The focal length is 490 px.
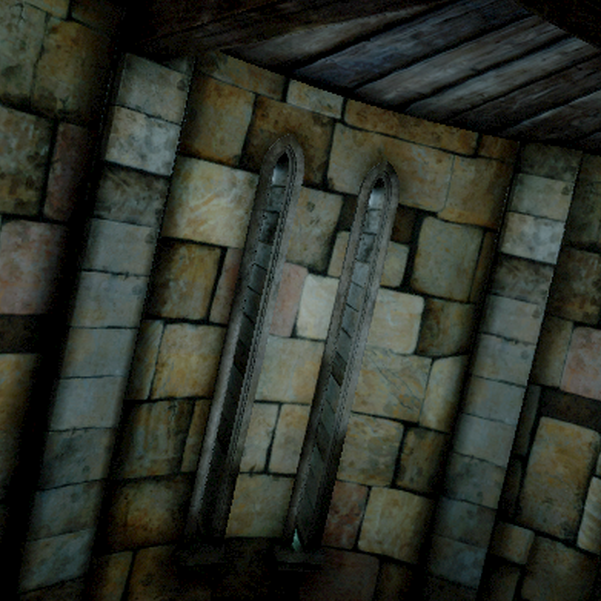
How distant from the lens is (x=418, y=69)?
9.85 feet

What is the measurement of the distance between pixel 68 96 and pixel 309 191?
6.40ft

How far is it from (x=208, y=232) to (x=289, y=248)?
0.72m

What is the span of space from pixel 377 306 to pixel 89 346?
2.39 metres

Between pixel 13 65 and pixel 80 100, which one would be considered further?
pixel 80 100

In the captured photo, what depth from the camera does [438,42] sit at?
252 centimetres

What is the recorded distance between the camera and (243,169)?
383 centimetres

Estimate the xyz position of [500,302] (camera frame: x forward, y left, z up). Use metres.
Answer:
(4.39, -1.77, 0.01)

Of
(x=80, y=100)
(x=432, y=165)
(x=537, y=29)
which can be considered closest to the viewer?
(x=537, y=29)

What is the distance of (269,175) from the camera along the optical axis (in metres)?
3.92

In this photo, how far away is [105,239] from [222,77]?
149cm

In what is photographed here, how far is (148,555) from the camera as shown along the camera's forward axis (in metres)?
4.30

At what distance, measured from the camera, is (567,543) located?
461 centimetres

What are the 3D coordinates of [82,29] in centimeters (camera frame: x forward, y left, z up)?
(289, 137, 170)

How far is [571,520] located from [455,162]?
329 centimetres

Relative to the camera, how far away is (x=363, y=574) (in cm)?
492

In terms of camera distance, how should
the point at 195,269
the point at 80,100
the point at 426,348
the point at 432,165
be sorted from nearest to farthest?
the point at 80,100, the point at 195,269, the point at 432,165, the point at 426,348

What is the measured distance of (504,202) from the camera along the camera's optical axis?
434 centimetres

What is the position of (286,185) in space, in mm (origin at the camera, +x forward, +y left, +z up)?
(4020, 114, 979)

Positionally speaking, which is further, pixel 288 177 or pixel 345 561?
pixel 345 561

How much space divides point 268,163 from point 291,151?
23 centimetres

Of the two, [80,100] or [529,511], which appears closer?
[80,100]

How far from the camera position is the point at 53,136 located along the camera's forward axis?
297 centimetres
